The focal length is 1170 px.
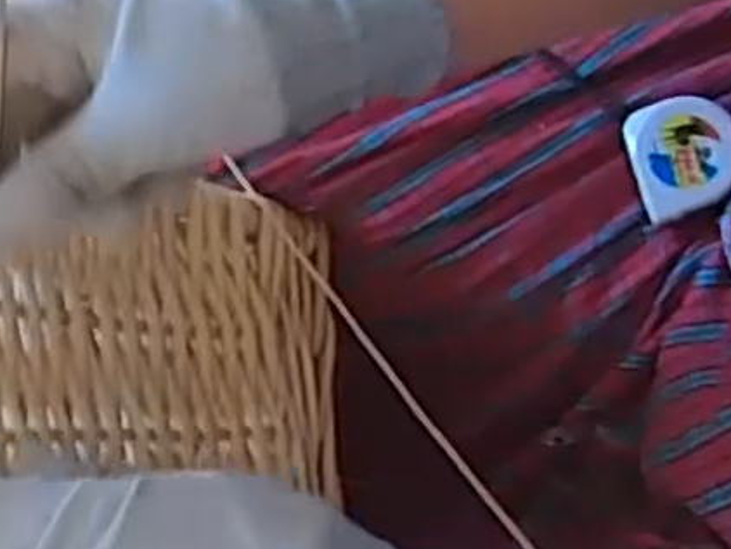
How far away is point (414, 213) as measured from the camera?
556 millimetres

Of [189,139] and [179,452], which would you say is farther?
[179,452]

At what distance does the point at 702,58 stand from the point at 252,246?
23.5cm

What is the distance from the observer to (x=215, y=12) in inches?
14.86

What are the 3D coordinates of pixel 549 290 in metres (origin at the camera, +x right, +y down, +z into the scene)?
(0.088, 0.008, 0.551)

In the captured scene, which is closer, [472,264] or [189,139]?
[189,139]

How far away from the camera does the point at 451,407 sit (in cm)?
61.0

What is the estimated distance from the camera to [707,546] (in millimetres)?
494

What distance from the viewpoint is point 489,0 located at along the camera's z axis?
436 millimetres

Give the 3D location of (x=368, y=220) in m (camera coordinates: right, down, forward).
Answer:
(0.002, -0.026, 0.564)

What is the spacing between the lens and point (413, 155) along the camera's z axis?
0.546m

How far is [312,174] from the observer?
0.556m

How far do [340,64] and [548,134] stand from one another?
17.8 cm

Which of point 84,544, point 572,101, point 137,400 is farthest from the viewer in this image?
point 572,101

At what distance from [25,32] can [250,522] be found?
16.9 cm

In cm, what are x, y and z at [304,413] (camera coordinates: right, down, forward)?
(-2.8, 6.4, 55.4)

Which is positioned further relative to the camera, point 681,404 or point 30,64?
point 681,404

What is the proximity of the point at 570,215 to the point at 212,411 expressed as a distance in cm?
18.5

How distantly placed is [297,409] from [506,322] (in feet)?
0.357

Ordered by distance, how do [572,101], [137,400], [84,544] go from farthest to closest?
1. [572,101]
2. [137,400]
3. [84,544]

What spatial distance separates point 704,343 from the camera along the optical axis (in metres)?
0.503

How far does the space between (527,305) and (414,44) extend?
0.199 m

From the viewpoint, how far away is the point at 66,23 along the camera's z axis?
0.378m
